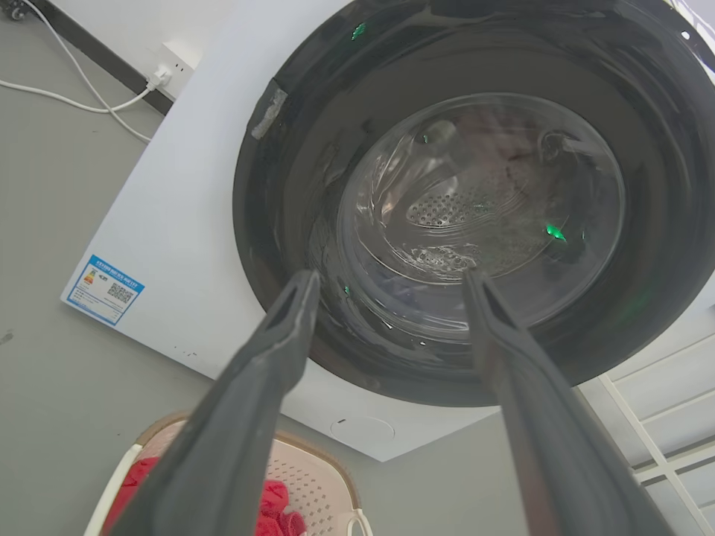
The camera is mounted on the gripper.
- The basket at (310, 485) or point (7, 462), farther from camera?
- The basket at (310, 485)
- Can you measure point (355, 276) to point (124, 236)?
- Roughly 27cm
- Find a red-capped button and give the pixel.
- Not in frame
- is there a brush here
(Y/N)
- N
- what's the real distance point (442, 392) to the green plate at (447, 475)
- Can't see any green plate
